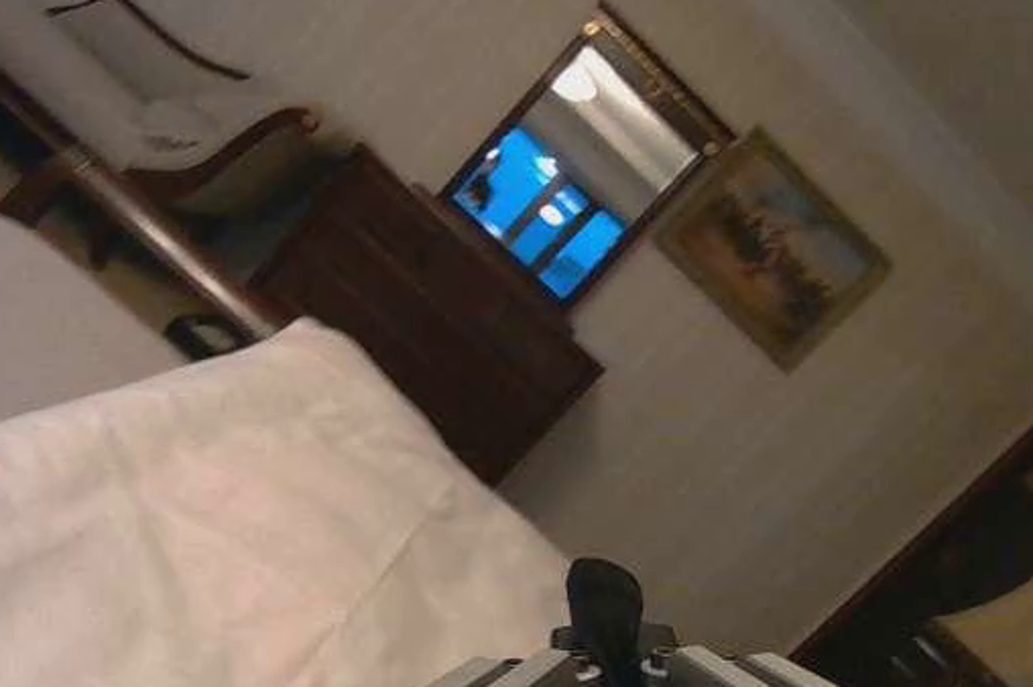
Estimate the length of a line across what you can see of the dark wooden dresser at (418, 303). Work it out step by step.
Actual size ~ 111.5 cm
Edges: (308, 212), (555, 417)
Size in pixels = sqrt((555 - 308)**2 + (417 - 212)**2) = 321 px
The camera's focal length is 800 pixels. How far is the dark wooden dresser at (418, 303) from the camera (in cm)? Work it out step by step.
Depth = focal length * actual size / size in pixels = 800 * 111.5 / 321 = 277.9 cm
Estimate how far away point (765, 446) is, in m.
3.478
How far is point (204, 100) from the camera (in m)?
2.799
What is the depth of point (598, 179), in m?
3.204
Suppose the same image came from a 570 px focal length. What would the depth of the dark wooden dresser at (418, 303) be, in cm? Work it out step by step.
Depth = focal length * actual size / size in pixels = 570 * 111.5 / 321 = 198.0 cm
